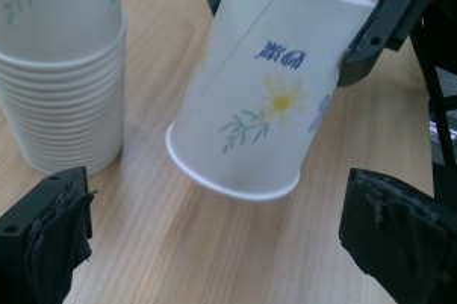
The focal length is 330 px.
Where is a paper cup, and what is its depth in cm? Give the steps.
Location: (262, 85)
Edge pixels: (200, 55), (326, 110)
Size in the image = sqrt((326 - 200)^2 + (110 - 55)^2) = 137 px
True size ≈ 5.6 cm
Distance = focal length * true size / size in the image = 330 * 5.6 / 137 = 13.5 cm
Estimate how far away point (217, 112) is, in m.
0.136
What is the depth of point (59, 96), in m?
0.157
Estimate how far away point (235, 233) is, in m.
0.219
